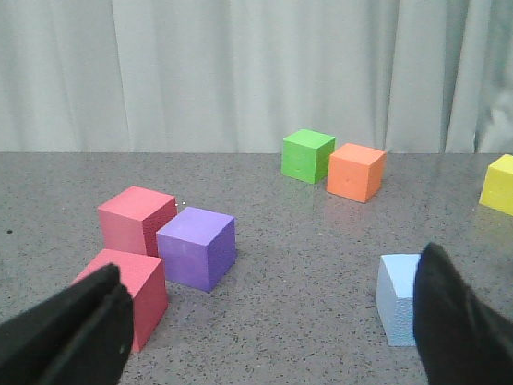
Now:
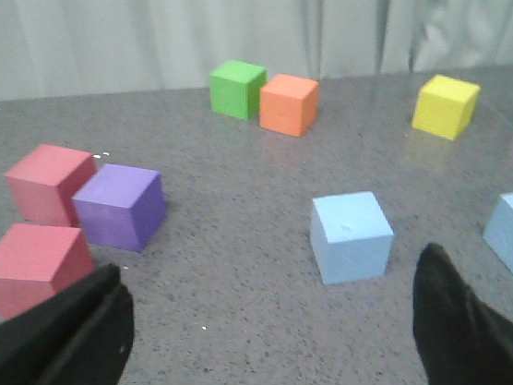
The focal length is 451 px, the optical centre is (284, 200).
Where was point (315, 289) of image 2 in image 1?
[379, 348]
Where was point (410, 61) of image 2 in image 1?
[475, 142]
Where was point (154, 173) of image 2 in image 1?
[229, 217]
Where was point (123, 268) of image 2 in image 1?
[191, 306]
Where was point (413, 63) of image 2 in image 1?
[479, 144]
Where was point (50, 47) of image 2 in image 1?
[145, 108]
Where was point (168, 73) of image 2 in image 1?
[244, 138]
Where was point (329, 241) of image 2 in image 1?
[398, 296]
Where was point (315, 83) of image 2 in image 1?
[382, 153]
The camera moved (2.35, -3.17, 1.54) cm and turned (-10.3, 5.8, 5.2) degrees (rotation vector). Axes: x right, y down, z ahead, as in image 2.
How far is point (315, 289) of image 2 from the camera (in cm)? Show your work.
Match in image 1: (379, 348)
Lens distortion: small
Without the rotation = (379, 348) rotated by (10.3, -5.8, -5.2) degrees = (338, 254)
Disparity in y = 254 - 289 = -35 px
Pixels from centre = 254 - 200 = 54 px
Depth = (focal length * move down - pixels from centre * move ahead) / disparity = (451 * (-3.17) - 54 * 1.54) / (-35) = (-1429.67 - 83.16) / (-35) = -1512.83 / (-35) = 43.2 cm
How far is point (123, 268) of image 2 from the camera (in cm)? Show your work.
Match in image 1: (191, 306)
Lens distortion: small
Without the rotation = (191, 306) rotated by (10.3, -5.8, -5.2) degrees = (152, 235)
Disparity in y = 235 - 268 = -33 px
Pixels from centre = 235 - 200 = 35 px
Depth = (focal length * move down - pixels from centre * move ahead) / disparity = (451 * (-3.17) - 35 * 1.54) / (-33) = (-1429.67 - 53.9) / (-33) = -1483.57 / (-33) = 45.0 cm
